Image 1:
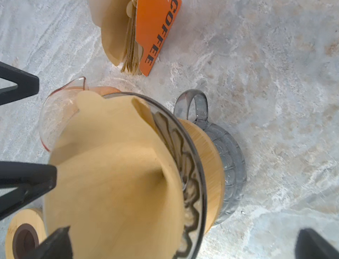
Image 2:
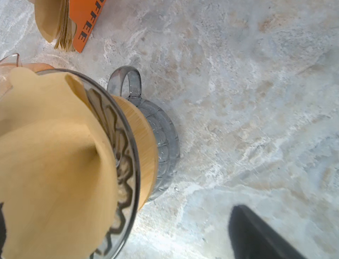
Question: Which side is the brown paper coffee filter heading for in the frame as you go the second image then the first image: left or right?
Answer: right

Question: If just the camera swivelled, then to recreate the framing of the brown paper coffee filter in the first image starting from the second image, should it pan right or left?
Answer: left

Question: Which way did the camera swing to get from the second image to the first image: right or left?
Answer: left

